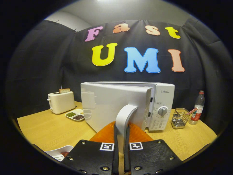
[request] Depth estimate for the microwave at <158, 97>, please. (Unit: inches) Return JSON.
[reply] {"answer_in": 9}
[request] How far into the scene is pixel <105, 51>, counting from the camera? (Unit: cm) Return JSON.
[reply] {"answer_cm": 78}
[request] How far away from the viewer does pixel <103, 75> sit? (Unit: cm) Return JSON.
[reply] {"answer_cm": 78}
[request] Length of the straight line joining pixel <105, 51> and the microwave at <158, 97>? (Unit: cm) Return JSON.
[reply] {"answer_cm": 77}
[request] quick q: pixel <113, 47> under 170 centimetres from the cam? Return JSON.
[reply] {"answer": true}
